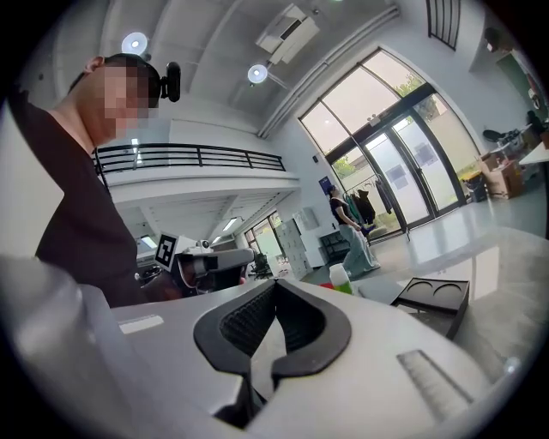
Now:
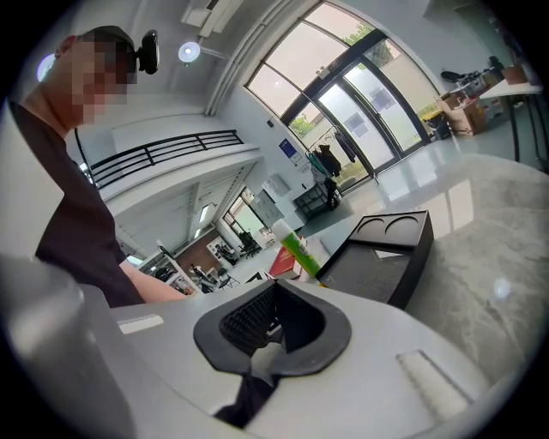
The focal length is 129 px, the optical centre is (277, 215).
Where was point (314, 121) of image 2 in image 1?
[354, 163]
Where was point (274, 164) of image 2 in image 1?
[310, 197]
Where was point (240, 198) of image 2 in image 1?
[267, 220]
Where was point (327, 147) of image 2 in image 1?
[365, 193]
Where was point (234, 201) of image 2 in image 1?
[260, 221]
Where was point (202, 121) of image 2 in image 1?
[254, 141]
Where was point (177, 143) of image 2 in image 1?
[226, 154]
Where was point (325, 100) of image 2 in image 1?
[371, 147]
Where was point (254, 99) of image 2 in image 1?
[305, 132]
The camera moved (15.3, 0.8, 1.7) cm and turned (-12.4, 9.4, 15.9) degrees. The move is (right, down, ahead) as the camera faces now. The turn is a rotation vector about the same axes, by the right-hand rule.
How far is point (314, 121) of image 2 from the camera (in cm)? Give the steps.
In image 1: (354, 163)
Lens distortion: too large to triangulate
Estimated depth: about 273.6 cm
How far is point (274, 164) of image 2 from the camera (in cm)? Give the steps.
In image 1: (310, 197)
Lens distortion: small
Without the rotation = (310, 197) rotated by (12.4, -9.4, -15.9) degrees = (279, 162)
Disparity in x = 279 - 274 = 5 px, too small to triangulate
Estimated depth: about 355.1 cm
